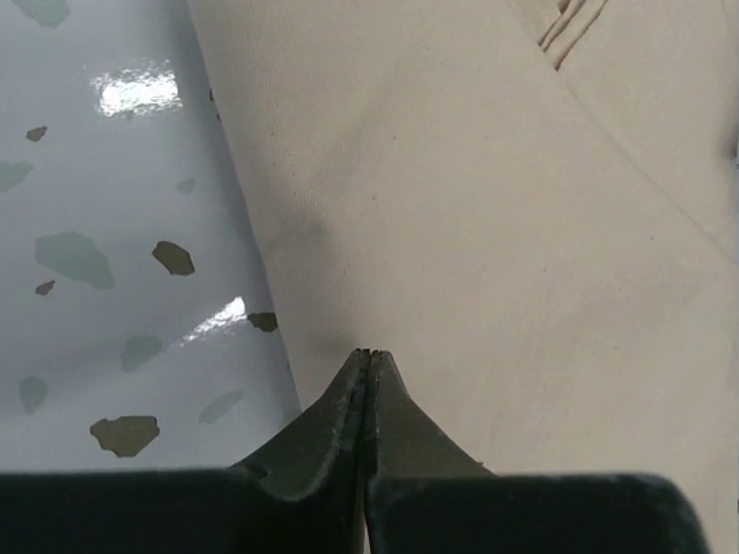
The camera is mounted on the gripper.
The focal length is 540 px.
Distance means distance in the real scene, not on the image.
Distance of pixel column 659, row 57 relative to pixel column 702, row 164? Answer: 6.2 centimetres.
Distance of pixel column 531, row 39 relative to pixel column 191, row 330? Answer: 15.6 centimetres.
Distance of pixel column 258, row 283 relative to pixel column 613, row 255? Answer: 14.9 centimetres.
